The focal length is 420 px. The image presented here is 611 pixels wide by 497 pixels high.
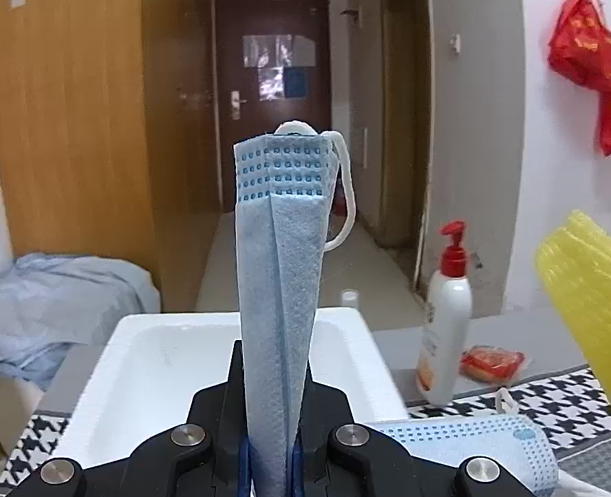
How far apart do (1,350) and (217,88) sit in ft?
10.30

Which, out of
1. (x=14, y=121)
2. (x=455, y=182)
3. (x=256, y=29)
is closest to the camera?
(x=14, y=121)

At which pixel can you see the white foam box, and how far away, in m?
(154, 369), 0.291 m

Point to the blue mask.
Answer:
(279,272)

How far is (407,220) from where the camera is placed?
2.95 metres

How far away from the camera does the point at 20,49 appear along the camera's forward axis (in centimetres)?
108.1

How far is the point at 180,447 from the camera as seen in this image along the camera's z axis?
7.6cm

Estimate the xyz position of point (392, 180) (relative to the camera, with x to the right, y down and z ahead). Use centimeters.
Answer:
(60.7, -46.9, 287.1)

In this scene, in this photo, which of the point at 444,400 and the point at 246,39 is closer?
the point at 444,400

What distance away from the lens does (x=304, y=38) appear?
11.417 ft

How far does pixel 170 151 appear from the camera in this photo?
1658 millimetres

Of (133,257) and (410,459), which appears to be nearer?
(410,459)

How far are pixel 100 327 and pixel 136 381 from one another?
3.011 ft

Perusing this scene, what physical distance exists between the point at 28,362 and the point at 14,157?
751 millimetres

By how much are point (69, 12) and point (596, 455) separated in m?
1.63

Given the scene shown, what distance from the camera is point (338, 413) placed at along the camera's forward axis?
0.09 meters

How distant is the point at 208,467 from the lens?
0.245ft

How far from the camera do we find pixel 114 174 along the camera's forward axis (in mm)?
1286

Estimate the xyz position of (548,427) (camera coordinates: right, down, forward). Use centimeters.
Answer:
(27.0, 19.4, 38.1)
